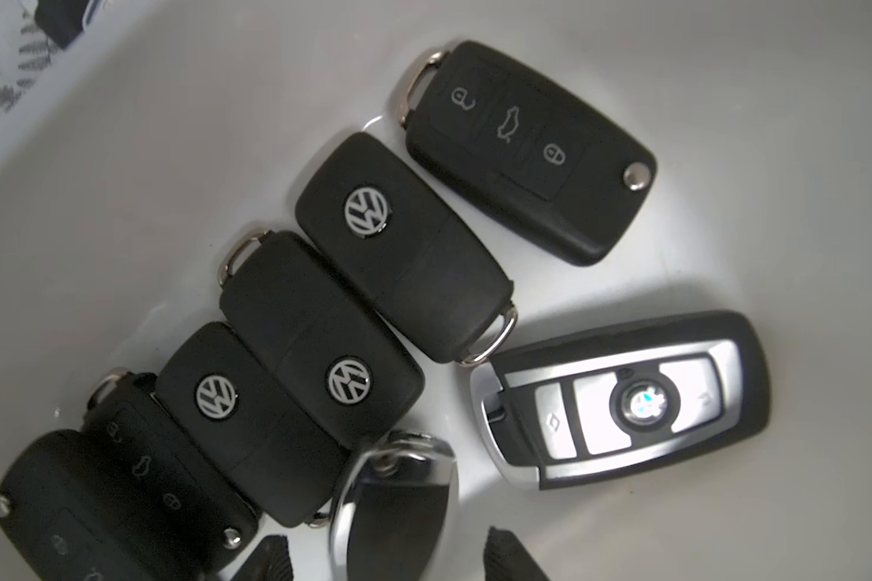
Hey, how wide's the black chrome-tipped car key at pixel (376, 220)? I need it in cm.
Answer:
3.2 centimeters
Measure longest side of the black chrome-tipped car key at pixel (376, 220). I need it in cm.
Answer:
6.9 centimeters
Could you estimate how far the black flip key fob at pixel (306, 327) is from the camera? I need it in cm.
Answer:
11.2 centimeters
